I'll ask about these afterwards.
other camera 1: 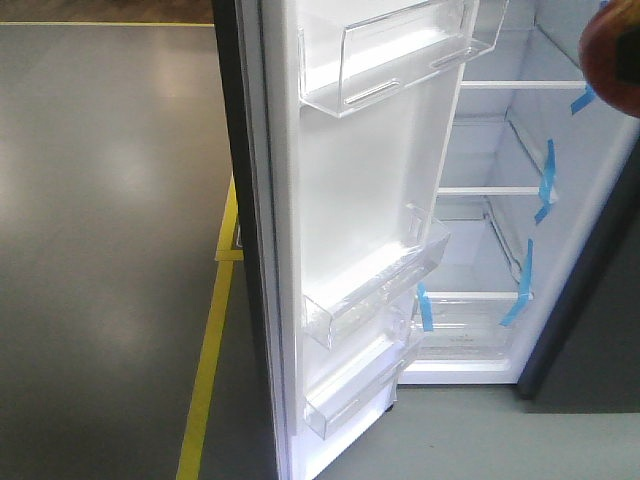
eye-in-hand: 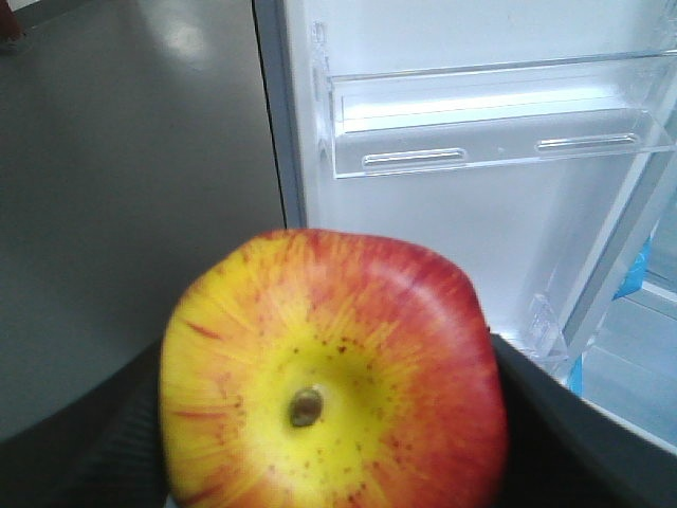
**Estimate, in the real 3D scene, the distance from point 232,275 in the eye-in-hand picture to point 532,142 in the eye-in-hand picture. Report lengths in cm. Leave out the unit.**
37.8

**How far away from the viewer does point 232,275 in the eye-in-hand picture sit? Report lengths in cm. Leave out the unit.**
9.6

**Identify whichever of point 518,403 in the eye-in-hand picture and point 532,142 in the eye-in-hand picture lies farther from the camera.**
point 532,142 in the eye-in-hand picture

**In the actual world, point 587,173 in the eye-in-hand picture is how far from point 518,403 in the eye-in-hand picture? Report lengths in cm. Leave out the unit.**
50.5

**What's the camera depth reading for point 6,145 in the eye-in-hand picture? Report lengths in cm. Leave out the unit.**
235.8

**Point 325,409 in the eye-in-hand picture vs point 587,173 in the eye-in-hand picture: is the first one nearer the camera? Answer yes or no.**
Yes

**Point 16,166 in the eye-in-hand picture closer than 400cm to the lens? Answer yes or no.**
Yes

